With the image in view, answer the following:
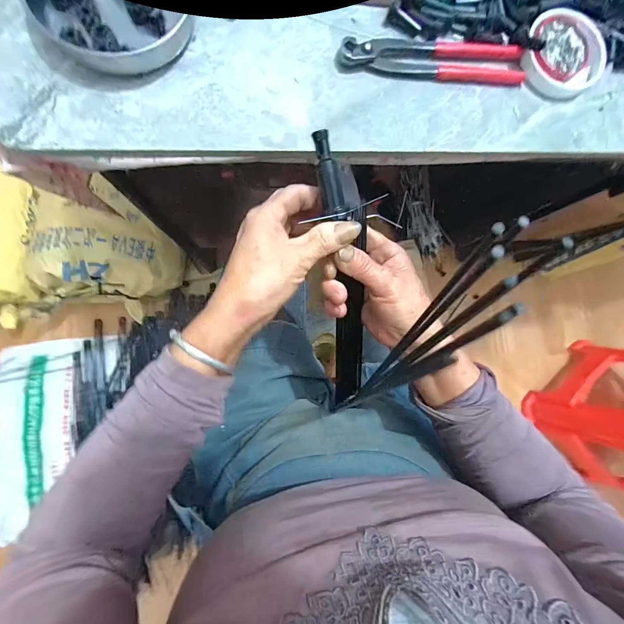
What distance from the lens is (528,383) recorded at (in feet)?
3.99

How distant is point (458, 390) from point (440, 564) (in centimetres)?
13.9

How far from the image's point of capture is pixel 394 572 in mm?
162

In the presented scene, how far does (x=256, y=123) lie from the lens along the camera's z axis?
291 mm

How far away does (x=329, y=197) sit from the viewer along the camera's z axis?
23.9cm

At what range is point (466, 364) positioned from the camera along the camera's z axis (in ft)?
0.89

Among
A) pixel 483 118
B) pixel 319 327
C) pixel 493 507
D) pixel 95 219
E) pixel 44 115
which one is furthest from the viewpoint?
pixel 95 219

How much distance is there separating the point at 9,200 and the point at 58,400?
24.86 inches

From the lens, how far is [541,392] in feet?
3.64

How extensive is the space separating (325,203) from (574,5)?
14.84 inches

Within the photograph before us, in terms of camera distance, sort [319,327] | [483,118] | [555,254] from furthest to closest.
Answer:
[555,254], [319,327], [483,118]

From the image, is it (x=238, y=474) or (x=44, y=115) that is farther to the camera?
(x=238, y=474)

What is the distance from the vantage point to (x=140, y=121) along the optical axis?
0.918ft

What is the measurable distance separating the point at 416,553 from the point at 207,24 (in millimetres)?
479

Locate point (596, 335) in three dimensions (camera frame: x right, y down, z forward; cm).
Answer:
(128.4, 10.8, 134.0)

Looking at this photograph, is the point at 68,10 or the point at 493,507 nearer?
the point at 493,507

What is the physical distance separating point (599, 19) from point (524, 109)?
132mm

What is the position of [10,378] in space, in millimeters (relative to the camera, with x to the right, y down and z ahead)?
(-949, 209, 933)

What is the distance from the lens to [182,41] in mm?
292

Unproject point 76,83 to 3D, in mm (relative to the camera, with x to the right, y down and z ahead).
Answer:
(-221, -214, 278)

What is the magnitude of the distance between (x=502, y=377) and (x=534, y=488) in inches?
43.85

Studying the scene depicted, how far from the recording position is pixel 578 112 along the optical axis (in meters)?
0.33

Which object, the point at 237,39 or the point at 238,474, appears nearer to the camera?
the point at 237,39
